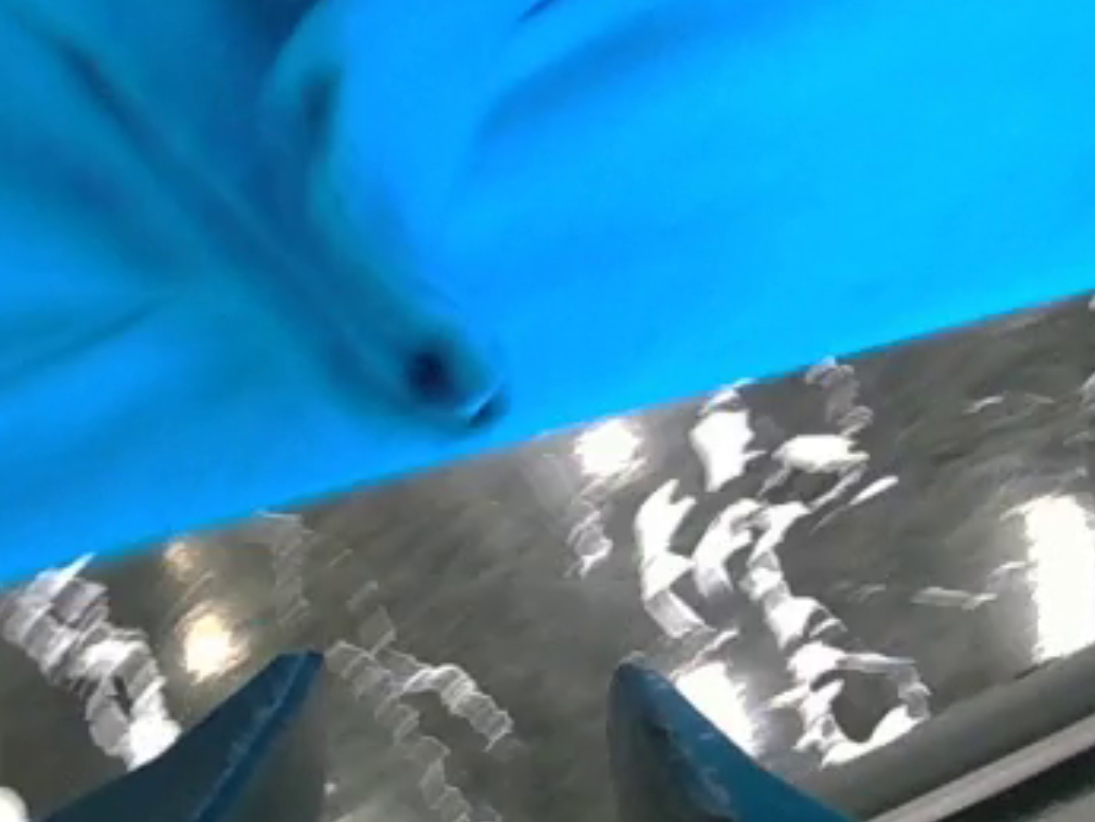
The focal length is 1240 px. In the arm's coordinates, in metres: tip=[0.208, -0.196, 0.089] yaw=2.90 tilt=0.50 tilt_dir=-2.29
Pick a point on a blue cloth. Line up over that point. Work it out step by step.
Blue cloth: at (11, 166)
Going straight down, the gripper lands at: (371, 467)
Error right in the picture ≈ -0.052 m
Error up in the picture ≈ 0.052 m
Picture right, in the arm's axes = (cos(yaw), sin(yaw)) = (cos(2.90), sin(2.90)) = (-0.971, 0.239)
Picture up, in the arm's axes = (-sin(yaw), cos(yaw)) = (-0.239, -0.971)
Move = error right × picture right + error up × picture up = -0.052 × (-0.971, 0.239) + 0.052 × (-0.239, -0.971) = (0.038, -0.063) m
Target = tip + move = (0.208, -0.196) + (0.038, -0.063) = (0.246, -0.259) m
Length of the move = √(0.038² + (-0.063)²) = 0.074 m
Lined up before moving (within 0.02 m)? 0.074 ≥ 0.02, so no
